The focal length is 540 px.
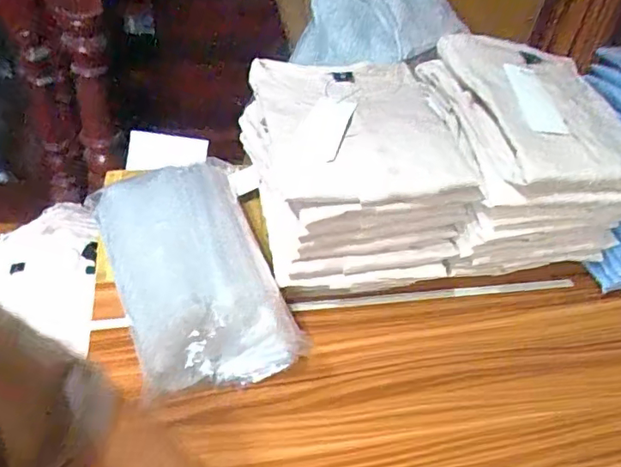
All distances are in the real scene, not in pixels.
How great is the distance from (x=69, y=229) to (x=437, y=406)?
0.81 m

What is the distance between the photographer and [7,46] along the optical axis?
5.274 feet

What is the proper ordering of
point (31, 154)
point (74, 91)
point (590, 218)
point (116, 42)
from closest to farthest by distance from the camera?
point (590, 218)
point (116, 42)
point (74, 91)
point (31, 154)

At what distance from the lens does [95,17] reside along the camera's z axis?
1377 millimetres

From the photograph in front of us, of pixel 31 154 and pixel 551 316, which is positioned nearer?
pixel 551 316

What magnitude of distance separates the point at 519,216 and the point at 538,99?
0.14 meters

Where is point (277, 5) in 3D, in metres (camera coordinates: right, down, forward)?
(-0.101, -0.695, 1.663)

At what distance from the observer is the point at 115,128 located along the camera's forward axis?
5.528ft

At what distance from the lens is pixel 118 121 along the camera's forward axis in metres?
1.66

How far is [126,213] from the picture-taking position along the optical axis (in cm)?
64.4

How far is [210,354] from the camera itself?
560 millimetres

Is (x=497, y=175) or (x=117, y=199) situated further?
(x=117, y=199)

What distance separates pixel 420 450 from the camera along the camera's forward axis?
55.1 centimetres

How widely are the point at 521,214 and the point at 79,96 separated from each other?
56.97 inches

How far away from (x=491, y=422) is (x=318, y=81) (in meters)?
0.44

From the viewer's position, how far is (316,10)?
4.756 feet

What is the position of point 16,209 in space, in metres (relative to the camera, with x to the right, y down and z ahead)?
(-1.099, -0.088, 2.039)

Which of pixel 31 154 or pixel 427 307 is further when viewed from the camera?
pixel 31 154

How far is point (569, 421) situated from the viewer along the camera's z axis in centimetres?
59.3

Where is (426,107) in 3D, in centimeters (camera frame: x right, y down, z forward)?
(14.5, -15.7, 68.2)

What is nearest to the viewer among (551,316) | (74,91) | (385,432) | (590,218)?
(385,432)

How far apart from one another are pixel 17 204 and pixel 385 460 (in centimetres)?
191.1

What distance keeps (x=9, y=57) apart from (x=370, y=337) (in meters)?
1.55
